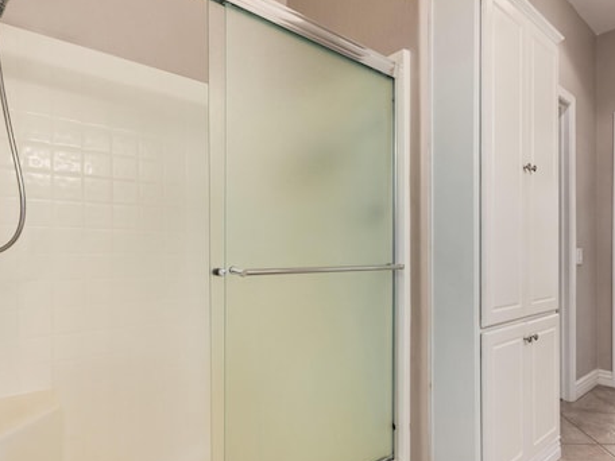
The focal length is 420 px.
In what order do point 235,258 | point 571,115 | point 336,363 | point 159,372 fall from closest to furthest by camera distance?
point 235,258, point 336,363, point 159,372, point 571,115

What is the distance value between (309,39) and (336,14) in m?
0.79

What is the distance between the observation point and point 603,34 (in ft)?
10.4

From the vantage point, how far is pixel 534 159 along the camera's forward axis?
1.90 metres

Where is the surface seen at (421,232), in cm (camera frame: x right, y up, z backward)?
(49, -1, -175)

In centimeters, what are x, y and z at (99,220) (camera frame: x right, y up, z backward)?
(-87, 4, -179)

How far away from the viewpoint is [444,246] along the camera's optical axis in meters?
1.70

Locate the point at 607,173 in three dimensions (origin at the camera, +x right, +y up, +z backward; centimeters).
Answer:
(229, 43, -307)

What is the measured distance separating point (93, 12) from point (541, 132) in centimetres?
204

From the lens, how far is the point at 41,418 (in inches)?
55.7

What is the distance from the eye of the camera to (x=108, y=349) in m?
1.78

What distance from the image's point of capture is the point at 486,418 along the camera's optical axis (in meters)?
1.56

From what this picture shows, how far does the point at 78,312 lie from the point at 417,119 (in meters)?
1.62

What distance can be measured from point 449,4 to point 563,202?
1763 mm

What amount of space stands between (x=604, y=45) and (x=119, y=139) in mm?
3534

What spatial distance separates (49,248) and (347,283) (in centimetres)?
117

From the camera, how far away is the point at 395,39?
6.09 ft

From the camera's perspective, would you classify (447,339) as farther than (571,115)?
No

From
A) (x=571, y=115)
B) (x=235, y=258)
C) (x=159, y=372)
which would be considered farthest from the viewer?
(x=571, y=115)

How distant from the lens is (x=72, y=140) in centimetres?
174

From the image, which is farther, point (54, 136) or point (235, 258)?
point (54, 136)

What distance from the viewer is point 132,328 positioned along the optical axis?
1843 millimetres

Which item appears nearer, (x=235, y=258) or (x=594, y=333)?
(x=235, y=258)
